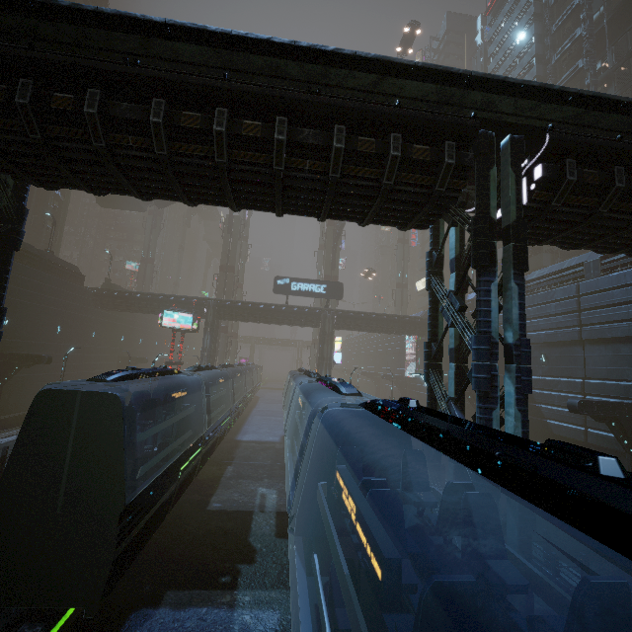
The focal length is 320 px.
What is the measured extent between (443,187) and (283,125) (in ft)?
13.4

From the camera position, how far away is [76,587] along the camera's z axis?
7059 mm

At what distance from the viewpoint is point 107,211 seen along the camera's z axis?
2970 inches

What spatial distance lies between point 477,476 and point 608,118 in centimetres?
908

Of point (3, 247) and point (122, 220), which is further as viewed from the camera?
point (122, 220)

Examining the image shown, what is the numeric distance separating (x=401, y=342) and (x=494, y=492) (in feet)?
140

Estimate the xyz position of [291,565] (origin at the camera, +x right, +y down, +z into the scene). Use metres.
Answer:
(-0.52, 5.39, 6.84)

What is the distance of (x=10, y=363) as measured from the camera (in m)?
23.5

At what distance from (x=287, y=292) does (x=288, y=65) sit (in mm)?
28047

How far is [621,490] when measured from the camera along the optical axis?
62.9 inches

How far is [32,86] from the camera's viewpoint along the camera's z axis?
6617mm

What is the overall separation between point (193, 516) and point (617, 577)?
49.2 ft

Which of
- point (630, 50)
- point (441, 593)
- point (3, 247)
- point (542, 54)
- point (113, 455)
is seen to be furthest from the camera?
point (542, 54)

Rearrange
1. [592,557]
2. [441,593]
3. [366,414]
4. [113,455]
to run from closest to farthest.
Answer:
[441,593]
[366,414]
[113,455]
[592,557]

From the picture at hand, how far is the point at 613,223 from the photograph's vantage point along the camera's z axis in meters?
8.76

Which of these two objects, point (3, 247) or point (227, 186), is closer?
point (227, 186)

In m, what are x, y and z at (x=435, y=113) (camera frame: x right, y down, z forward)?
(2.86, -4.84, 7.54)

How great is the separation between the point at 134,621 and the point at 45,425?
18.3ft

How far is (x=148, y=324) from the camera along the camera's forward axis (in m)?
49.7

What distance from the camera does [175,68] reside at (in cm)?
716

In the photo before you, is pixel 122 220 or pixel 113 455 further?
pixel 122 220

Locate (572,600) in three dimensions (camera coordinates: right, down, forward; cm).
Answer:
(194, 215, 239)

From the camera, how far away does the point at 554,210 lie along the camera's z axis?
8.51m
